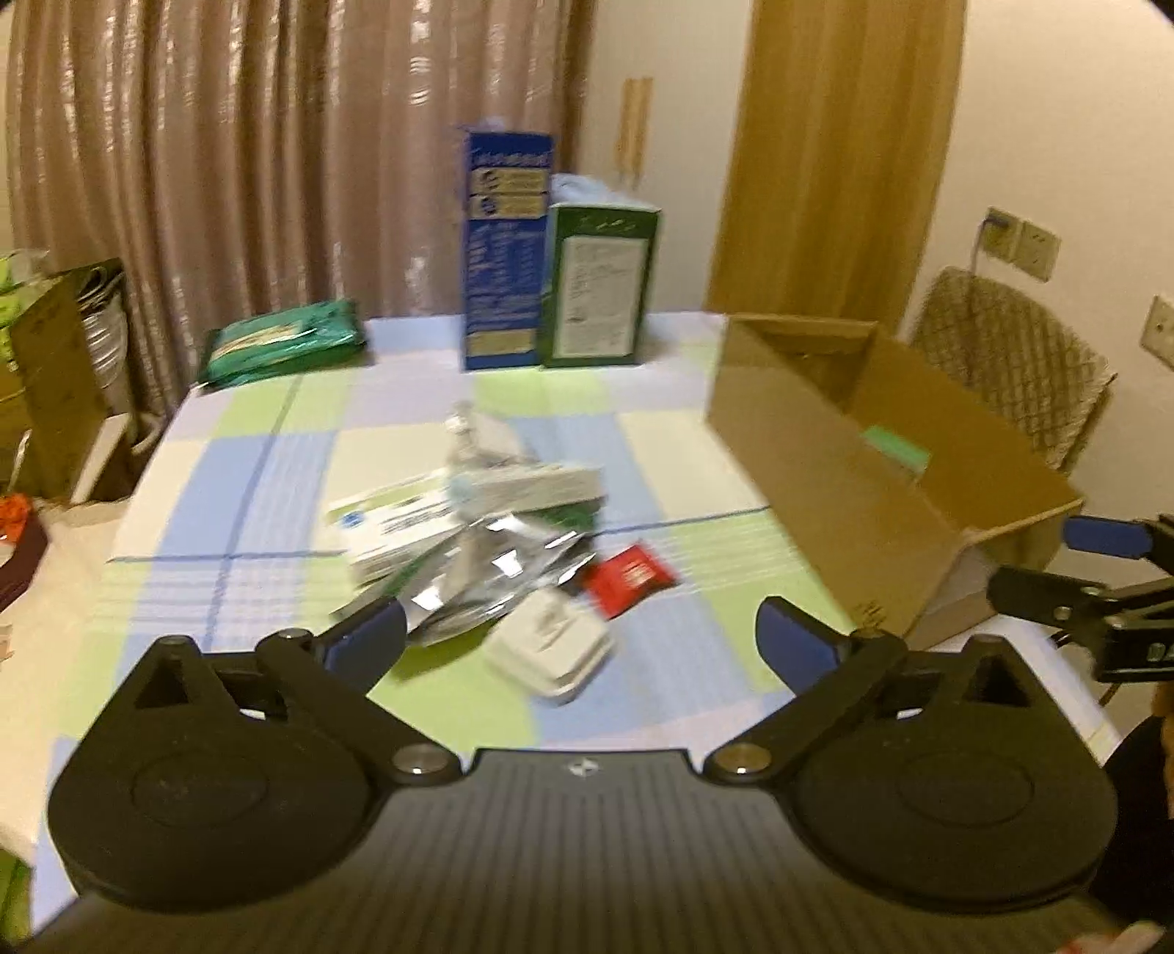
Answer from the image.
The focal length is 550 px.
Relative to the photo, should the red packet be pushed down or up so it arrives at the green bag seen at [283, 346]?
up
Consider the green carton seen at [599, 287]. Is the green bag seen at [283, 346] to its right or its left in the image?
left
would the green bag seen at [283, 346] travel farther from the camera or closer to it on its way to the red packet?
closer
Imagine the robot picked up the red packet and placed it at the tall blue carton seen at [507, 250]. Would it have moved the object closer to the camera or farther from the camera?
farther
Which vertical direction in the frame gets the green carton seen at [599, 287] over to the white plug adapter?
down
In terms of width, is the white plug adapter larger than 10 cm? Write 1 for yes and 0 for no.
0
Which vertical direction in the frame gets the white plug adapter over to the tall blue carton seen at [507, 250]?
up
